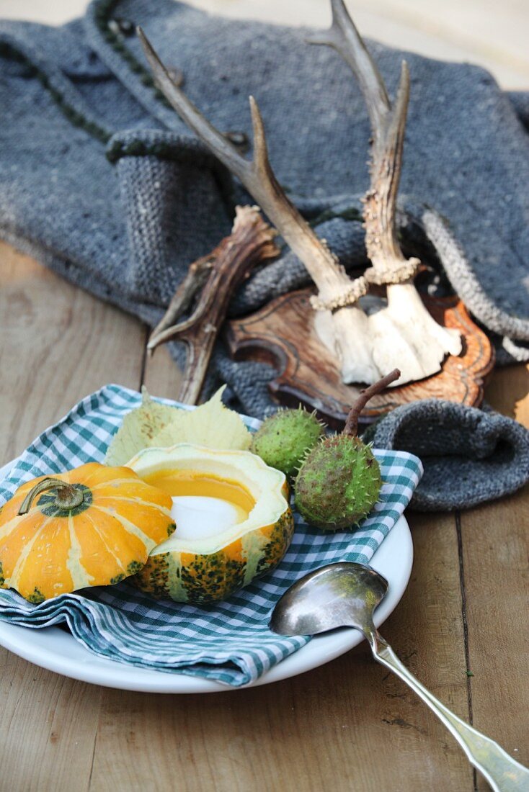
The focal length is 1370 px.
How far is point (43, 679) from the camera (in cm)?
79.3
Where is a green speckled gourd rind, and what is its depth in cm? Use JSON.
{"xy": [216, 565], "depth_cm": 76.2}
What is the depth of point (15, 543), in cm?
76.4
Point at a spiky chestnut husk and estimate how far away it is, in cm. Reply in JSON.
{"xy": [338, 483], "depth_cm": 80.6}
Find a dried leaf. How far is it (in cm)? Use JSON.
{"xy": [178, 428], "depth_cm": 87.2}
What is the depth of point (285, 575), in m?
0.816
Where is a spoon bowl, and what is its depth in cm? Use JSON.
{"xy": [329, 600], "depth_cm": 76.2}
